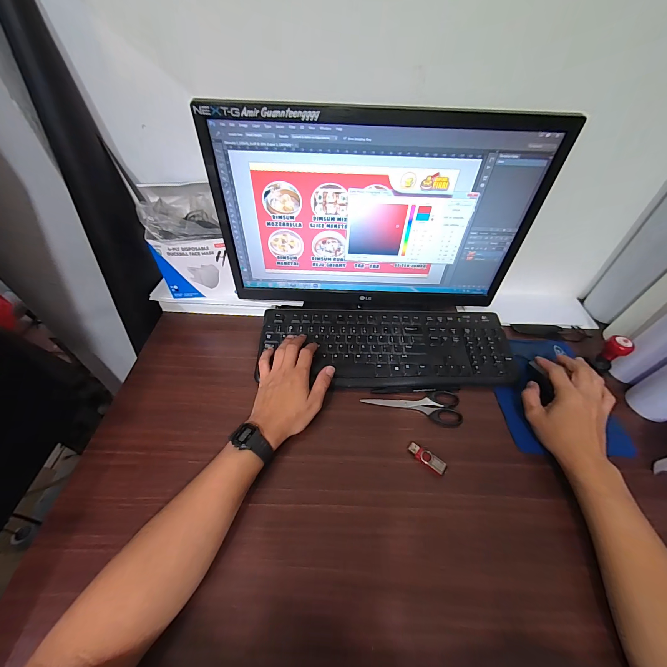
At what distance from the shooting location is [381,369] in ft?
1.602

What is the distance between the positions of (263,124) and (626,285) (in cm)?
69.1

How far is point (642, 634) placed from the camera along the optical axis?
0.280 meters

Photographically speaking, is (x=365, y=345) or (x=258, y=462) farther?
(x=365, y=345)

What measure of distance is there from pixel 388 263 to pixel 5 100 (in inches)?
21.03

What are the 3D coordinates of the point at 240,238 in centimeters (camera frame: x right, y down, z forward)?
(-13.7, -14.0, 43.2)

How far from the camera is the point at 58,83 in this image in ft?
1.239

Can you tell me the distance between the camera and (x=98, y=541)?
34.7 centimetres

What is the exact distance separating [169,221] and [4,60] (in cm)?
23.6

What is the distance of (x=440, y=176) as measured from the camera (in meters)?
0.371

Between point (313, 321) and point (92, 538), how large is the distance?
409 millimetres

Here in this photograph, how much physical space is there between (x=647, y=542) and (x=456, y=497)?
0.187 metres

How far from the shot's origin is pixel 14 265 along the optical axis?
1.929ft

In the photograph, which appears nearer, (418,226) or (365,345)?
(418,226)

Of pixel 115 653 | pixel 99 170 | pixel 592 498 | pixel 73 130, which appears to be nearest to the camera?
pixel 115 653

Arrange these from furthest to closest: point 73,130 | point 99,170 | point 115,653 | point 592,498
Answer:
point 99,170 → point 73,130 → point 592,498 → point 115,653

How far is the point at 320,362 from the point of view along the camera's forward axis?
1.607ft

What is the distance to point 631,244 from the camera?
53.7cm

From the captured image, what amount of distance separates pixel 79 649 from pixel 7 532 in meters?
0.486

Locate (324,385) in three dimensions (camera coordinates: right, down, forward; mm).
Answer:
(-13, 77, 433)

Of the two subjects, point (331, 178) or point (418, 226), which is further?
point (418, 226)

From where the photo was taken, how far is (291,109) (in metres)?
0.321

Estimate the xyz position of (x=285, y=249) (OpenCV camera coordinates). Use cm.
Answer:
(-7.3, -12.7, 44.5)
